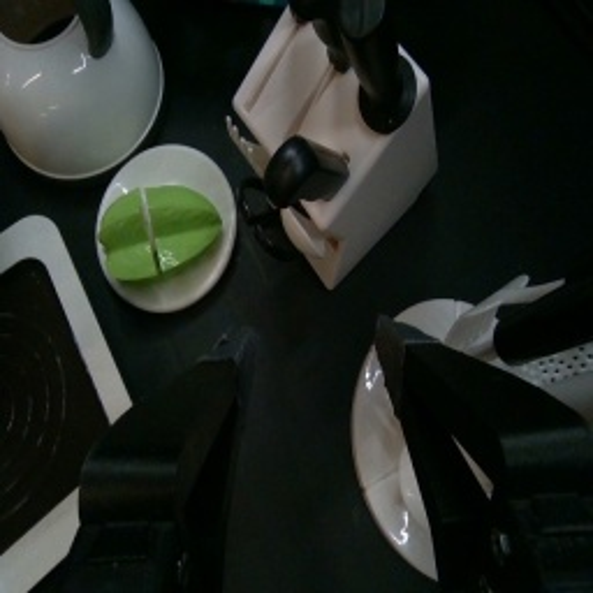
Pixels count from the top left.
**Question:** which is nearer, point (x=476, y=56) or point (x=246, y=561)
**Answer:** point (x=246, y=561)

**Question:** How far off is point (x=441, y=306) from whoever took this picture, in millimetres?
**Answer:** 301

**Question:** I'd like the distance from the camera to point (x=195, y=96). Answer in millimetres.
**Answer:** 367

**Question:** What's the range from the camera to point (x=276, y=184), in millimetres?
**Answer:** 185

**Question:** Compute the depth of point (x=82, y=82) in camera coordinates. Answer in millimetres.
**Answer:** 294

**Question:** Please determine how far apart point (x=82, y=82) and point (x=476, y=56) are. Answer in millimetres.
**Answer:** 369

